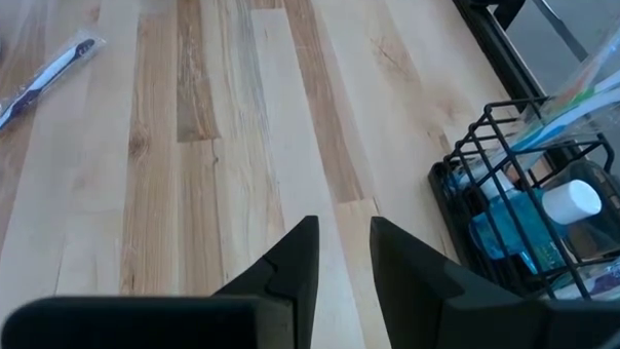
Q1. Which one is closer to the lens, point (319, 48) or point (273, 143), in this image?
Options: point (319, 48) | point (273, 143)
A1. point (273, 143)

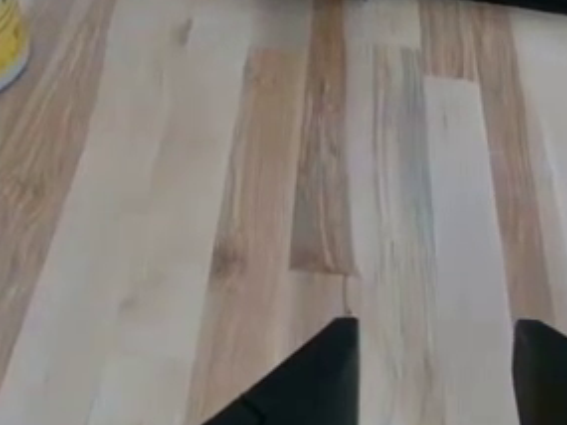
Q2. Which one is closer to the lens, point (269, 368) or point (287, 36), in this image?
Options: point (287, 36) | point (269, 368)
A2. point (269, 368)

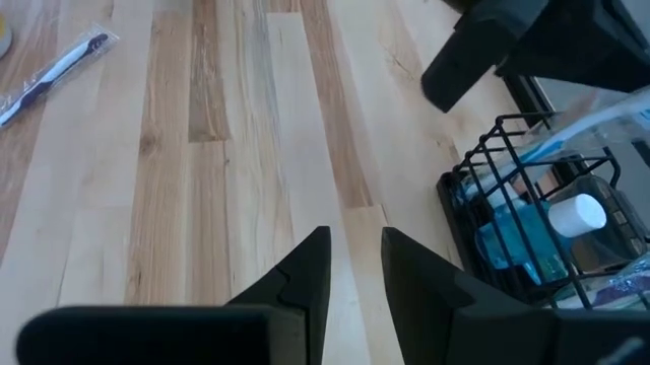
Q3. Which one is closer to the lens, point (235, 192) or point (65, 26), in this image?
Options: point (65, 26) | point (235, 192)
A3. point (235, 192)

